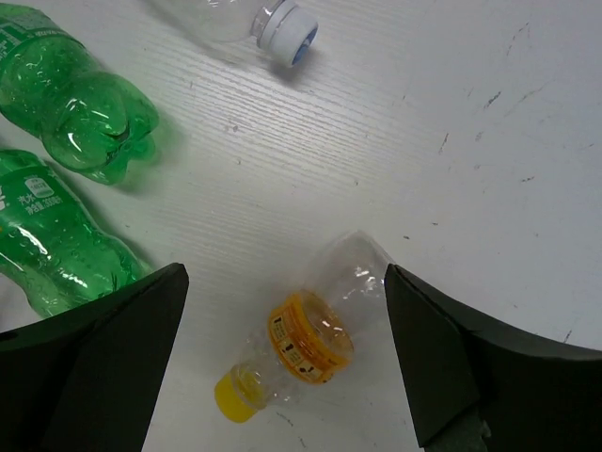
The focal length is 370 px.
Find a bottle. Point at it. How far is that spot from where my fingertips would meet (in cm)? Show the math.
Where the fingertips would meet: pixel (285, 272), depth ~ 14.9 cm
Bottle: pixel (92, 121), depth ~ 19.1 cm
Forward = object depth - fingertip depth = 19.1 - 14.9 = 4.2 cm
Right of the fingertips ~ -10.3 cm
Down from the fingertips ~ -7.4 cm
Distance = sqrt(forward**2 + right**2 + down**2) = sqrt(4.2**2 + (-10.3)**2 + (-7.4)**2) = 13.4 cm
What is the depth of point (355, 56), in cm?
24.3
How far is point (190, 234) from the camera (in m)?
0.257
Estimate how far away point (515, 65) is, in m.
0.244
